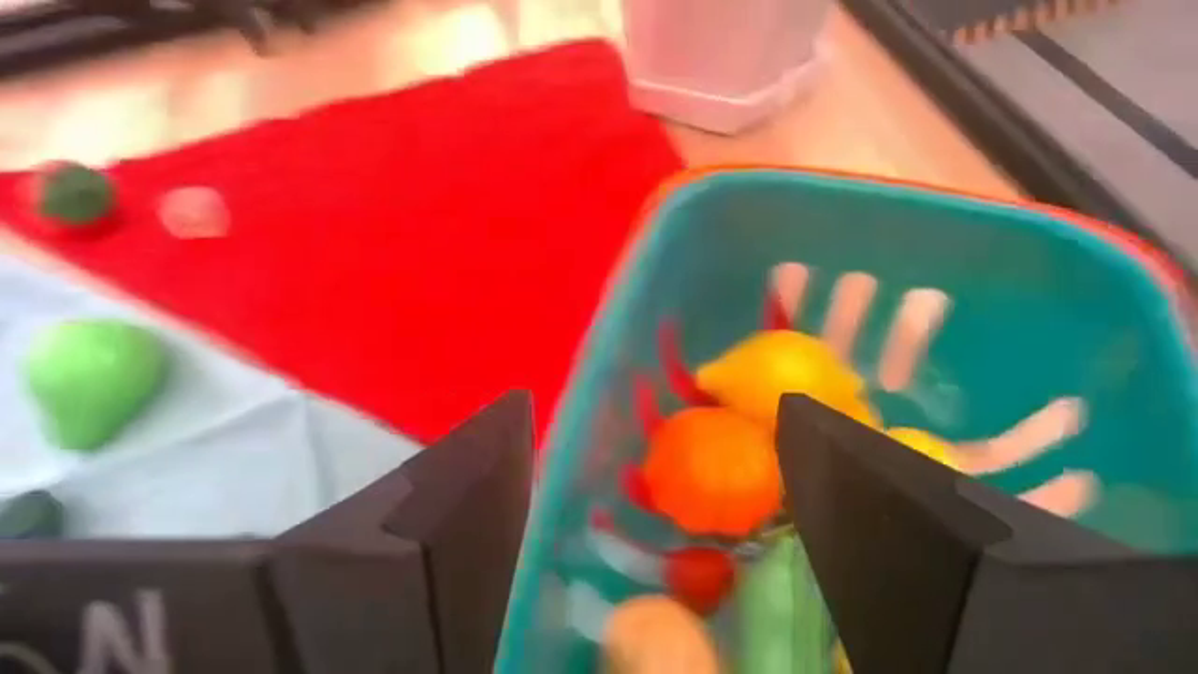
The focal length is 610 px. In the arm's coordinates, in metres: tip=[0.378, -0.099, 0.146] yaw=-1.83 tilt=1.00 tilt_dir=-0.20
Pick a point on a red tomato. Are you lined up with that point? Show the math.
Red tomato: at (701, 570)
Where the gripper would land if it went straight down: (663, 602)
Gap right in the image ~ 0.015 m
Gap up in the image ~ 0.015 m
Image right, in the arm's axes = (cos(yaw), sin(yaw)) = (cos(-1.83), sin(-1.83)) = (-0.256, -0.967)
Image up, in the arm's axes = (-sin(yaw), cos(yaw)) = (0.967, -0.256)
Move = gap right * image right + gap up * image up = 0.015 * (-0.256, -0.967) + 0.015 * (0.967, -0.256) = (0.011, -0.018) m
Goal = tip + move = (0.378, -0.099) + (0.011, -0.018) = (0.389, -0.117) m
Distance to move = sqrt(0.011**2 + (-0.018)**2) = 0.021 m
Lined up (within 0.02 m)? 0.021 >= 0.02, so no
